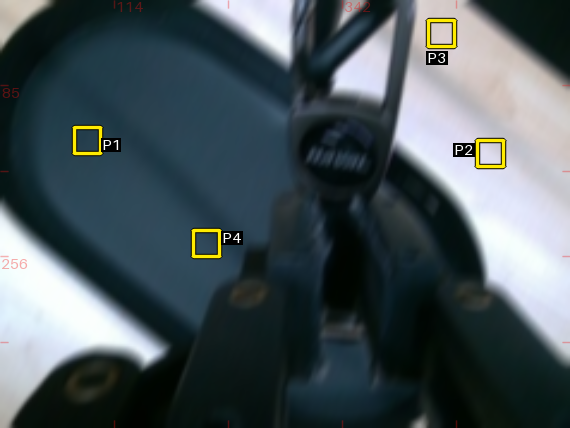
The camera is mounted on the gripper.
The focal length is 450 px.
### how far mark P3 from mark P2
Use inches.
3.2

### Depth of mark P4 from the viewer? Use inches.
10.2

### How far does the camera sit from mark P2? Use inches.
10.6

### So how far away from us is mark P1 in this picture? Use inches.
10.4

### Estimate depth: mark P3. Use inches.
10.9

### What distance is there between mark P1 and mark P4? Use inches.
3.7

